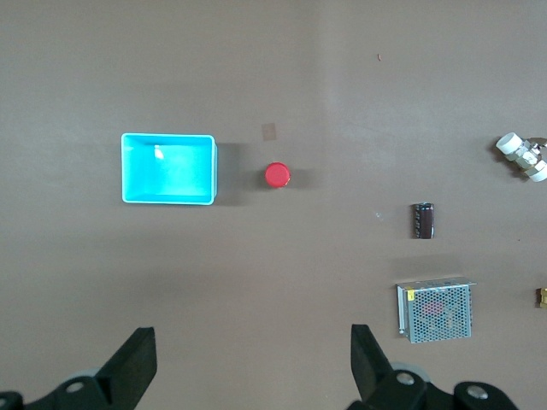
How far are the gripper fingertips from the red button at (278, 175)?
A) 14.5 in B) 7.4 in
A
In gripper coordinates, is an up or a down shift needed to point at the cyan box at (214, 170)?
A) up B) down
A
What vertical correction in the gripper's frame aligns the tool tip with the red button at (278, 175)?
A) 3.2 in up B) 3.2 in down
A
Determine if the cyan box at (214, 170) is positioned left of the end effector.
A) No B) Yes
B
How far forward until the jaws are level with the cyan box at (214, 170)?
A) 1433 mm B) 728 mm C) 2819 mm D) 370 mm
D
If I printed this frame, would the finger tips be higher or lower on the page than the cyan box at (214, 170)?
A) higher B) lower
B
